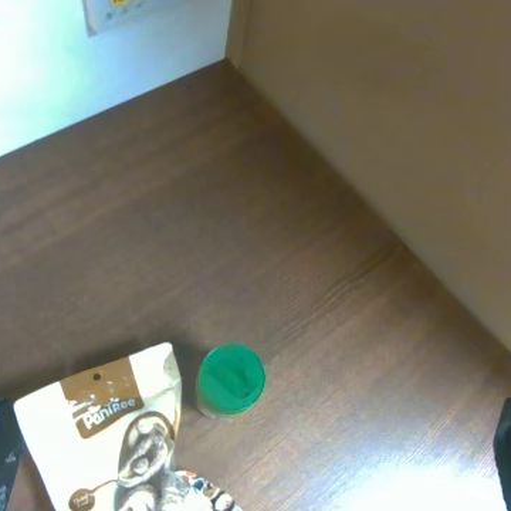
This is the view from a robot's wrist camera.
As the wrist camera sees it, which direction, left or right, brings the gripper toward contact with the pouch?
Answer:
left
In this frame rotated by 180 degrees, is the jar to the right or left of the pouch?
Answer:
left
